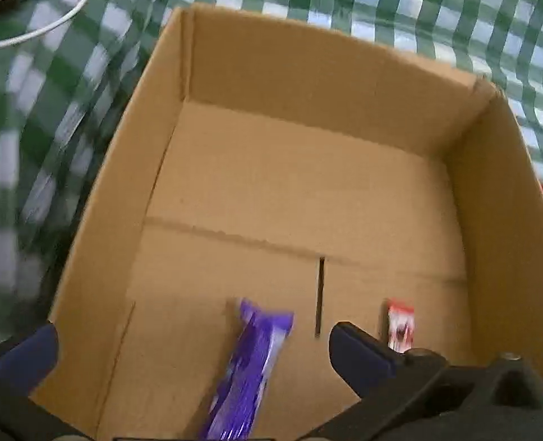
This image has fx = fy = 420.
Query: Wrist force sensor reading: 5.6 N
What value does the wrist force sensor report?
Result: 5.6 N
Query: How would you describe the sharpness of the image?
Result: Somewhat soft and blurry
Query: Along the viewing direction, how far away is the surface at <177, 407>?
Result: Approx. 9.2 inches.
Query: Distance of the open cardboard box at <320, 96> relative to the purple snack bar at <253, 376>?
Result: Approx. 9.4 inches.
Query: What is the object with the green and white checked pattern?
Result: It is a cloth lying beneath and around the other items.
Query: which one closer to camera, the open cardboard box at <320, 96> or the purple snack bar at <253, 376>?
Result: The purple snack bar.
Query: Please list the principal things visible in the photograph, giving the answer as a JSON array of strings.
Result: ["cardboard box", "purple wrapped bar", "small red and white item", "checked cloth", "gripper fingers"]
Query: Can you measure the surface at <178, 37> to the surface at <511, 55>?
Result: Approx. 20.5 inches.
